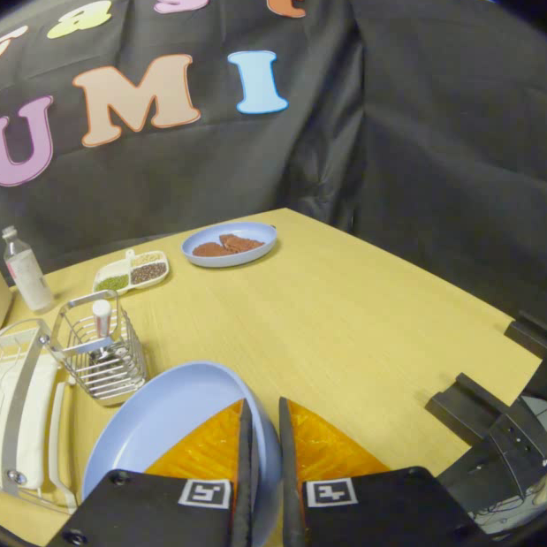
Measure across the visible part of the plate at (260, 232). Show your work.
True size: about 20.6 cm
Edges: (182, 251), (277, 237)
Size in pixels = sqrt((277 - 182)^2 + (251 - 237)^2) = 96 px
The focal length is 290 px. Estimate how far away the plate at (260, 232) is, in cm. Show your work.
Depth = focal length * true size / size in pixels = 290 * 20.6 / 96 = 62.2 cm
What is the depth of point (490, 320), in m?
0.33
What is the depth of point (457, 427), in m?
0.20
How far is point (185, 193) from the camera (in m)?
0.80
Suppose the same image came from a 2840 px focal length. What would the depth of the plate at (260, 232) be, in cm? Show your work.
Depth = focal length * true size / size in pixels = 2840 * 20.6 / 96 = 609.4 cm
